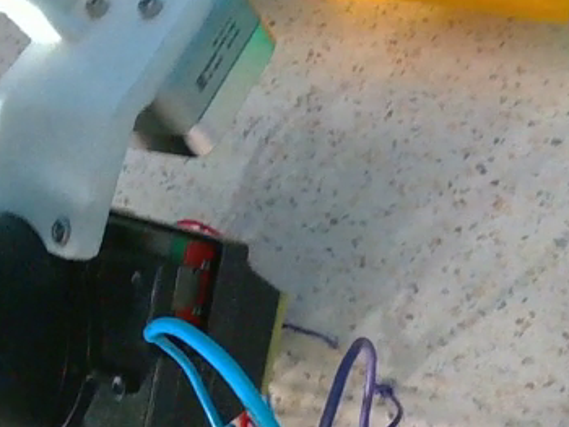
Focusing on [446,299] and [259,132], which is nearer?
[446,299]

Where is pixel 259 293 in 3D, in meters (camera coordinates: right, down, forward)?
(-0.007, 0.023, 0.182)

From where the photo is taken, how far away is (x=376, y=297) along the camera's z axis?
23.1cm

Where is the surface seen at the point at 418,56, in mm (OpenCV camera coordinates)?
(56, -65, 266)

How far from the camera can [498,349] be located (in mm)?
210

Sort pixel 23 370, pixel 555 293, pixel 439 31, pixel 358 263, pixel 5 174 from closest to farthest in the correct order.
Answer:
pixel 23 370, pixel 5 174, pixel 555 293, pixel 358 263, pixel 439 31

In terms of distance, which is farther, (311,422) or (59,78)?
(311,422)

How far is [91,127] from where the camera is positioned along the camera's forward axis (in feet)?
0.45

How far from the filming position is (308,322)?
0.24 metres

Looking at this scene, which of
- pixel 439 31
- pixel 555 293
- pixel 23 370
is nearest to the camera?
pixel 23 370

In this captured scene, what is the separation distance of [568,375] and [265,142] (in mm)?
150

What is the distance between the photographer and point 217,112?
15.8 cm

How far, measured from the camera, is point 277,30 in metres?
0.30

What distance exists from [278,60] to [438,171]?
3.63 inches

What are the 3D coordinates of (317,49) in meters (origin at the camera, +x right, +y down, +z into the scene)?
(0.015, -0.072, 0.284)

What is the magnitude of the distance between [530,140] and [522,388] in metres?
0.09

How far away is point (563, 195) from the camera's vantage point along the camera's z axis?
223mm

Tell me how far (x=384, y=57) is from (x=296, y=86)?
39mm

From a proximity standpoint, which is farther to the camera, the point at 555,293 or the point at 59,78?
the point at 555,293

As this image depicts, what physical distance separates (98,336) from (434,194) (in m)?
0.14

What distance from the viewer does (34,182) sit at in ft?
0.48

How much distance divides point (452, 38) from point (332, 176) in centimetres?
7.6

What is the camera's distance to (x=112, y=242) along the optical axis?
0.14m
